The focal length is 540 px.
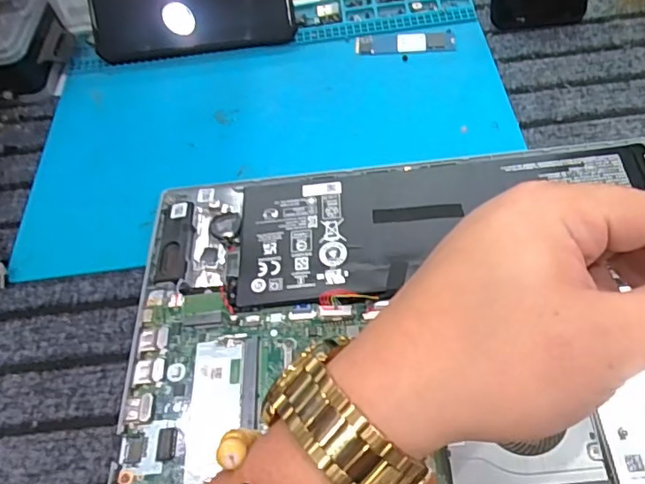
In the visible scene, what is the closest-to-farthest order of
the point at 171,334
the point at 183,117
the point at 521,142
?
the point at 171,334 → the point at 521,142 → the point at 183,117

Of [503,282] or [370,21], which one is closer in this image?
[503,282]

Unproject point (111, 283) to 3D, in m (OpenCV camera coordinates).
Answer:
(-0.130, 0.026, 0.352)

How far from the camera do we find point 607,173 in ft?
1.035

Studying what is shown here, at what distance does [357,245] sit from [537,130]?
16.0 cm

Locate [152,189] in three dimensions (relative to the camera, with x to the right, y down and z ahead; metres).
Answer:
(-0.117, -0.037, 0.386)

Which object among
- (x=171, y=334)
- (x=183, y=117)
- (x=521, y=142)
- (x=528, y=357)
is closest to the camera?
(x=528, y=357)

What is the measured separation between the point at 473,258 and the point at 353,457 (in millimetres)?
72

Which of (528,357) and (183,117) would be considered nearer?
(528,357)

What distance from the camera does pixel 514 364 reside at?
0.155 m

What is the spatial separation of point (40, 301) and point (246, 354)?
0.149m

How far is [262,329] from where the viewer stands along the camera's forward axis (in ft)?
0.991

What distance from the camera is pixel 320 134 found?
39.2cm

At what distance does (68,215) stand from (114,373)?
0.122 meters

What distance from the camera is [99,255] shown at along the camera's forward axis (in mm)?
369

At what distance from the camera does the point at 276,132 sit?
0.397 meters

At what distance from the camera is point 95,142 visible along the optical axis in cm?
40.3

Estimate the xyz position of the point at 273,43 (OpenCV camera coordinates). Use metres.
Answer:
(-0.040, -0.165, 0.450)

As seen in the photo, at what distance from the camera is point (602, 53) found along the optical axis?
0.396 metres

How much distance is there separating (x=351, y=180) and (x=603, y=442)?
0.200m

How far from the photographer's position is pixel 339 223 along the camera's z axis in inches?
12.86

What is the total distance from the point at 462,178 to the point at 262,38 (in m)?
0.221

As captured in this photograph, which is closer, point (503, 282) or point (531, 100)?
point (503, 282)
